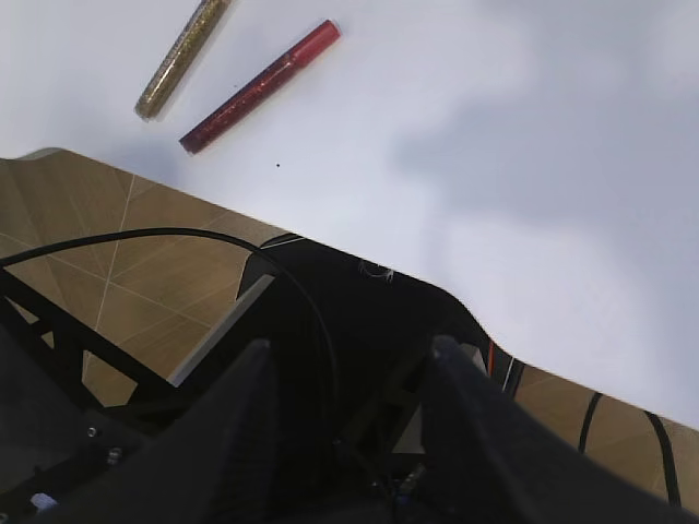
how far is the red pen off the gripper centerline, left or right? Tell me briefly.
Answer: Something like 3.9 centimetres left.
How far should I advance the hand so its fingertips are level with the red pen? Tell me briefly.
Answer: About 25.9 centimetres.
